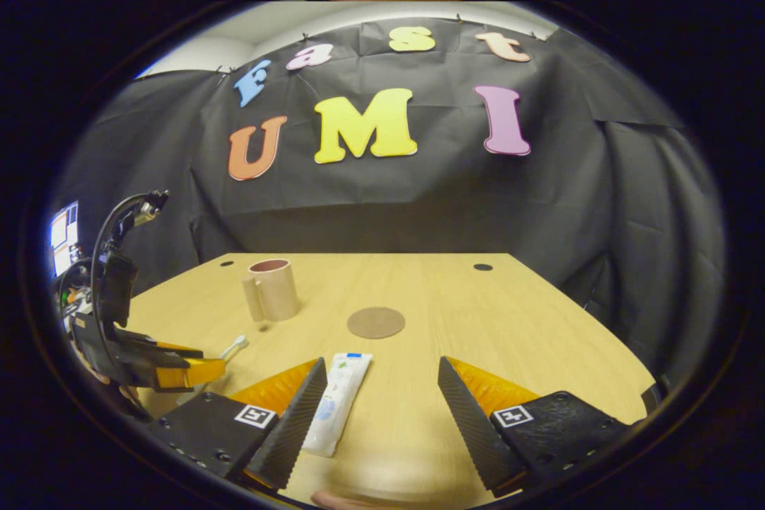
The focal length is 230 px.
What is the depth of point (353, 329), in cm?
32.1
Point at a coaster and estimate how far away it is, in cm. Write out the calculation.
Pixel: (375, 323)
Endpoints: (347, 322), (404, 322)
Apparent size = 404 − 347 = 57 px
Actual size ≈ 8.8 cm
Depth = focal length × actual size ÷ apparent size = 230 × 8.8 ÷ 57 = 35.5 cm
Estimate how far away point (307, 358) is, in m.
0.253
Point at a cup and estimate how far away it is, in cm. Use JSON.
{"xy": [268, 284], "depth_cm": 31.9}
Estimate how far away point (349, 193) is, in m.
0.684
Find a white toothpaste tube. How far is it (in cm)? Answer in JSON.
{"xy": [350, 363], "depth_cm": 22.2}
